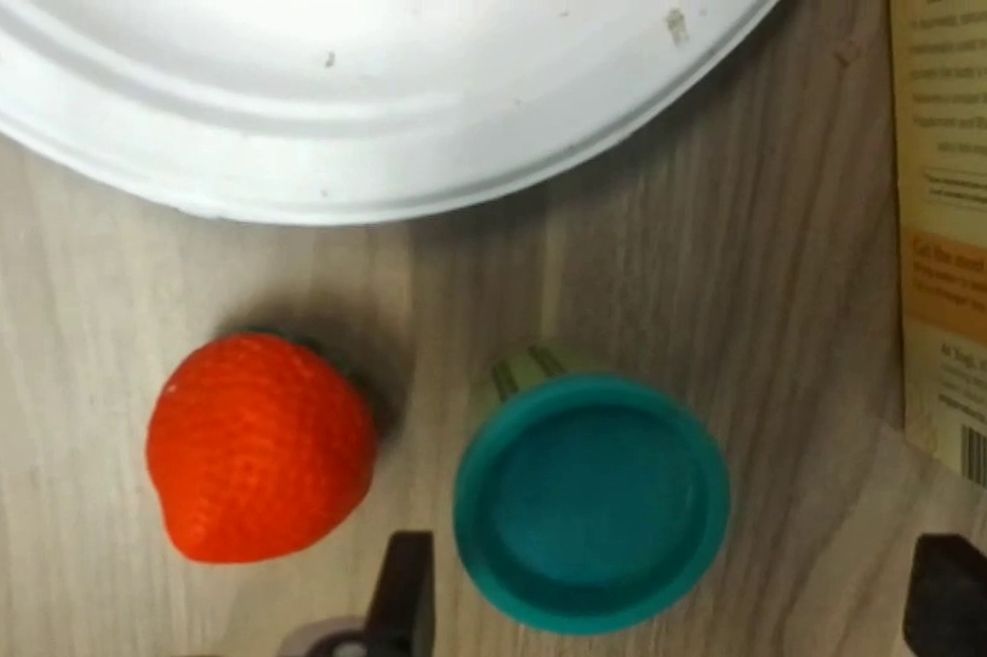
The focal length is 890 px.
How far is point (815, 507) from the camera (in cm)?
22.9
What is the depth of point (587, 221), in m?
0.195
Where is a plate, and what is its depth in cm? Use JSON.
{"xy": [257, 110], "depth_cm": 16.5}
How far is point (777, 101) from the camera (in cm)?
19.0
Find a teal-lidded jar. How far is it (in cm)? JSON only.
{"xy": [592, 483], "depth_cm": 16.3}
